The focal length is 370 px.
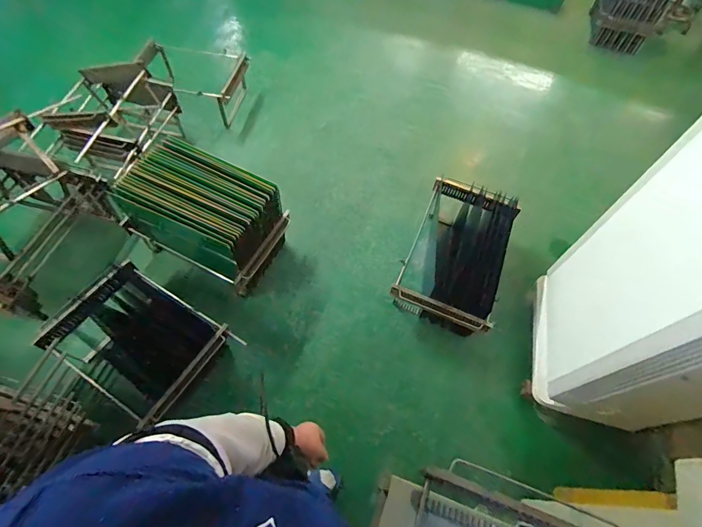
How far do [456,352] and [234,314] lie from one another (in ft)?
3.459

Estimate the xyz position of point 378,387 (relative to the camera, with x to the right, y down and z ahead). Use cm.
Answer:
(11.7, 53.6, 160.9)

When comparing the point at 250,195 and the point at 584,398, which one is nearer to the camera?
the point at 584,398

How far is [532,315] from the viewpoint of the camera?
1806 mm

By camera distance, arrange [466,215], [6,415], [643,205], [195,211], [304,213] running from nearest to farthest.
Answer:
1. [6,415]
2. [643,205]
3. [195,211]
4. [466,215]
5. [304,213]

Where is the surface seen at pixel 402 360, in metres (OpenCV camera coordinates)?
(0.236, 0.442, 1.698)

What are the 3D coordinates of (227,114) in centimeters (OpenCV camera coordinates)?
(-78.4, -94.5, 236.0)

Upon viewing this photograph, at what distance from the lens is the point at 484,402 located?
5.236ft

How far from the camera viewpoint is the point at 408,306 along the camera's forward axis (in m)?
1.761

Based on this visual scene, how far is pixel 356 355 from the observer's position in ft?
5.459

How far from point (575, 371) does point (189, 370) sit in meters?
1.408

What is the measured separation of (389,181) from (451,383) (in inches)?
48.11

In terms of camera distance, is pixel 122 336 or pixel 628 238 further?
pixel 122 336

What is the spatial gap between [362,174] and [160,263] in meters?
1.258

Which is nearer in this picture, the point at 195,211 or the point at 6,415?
the point at 6,415

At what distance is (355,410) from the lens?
155.6 cm

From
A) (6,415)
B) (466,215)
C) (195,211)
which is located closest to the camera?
(6,415)

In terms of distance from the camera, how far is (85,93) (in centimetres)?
207.1

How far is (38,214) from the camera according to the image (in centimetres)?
176.5

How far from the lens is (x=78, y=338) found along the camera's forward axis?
1.540 metres

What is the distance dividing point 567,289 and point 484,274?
331 millimetres

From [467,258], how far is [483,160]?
1016mm

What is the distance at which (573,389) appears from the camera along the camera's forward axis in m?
1.344
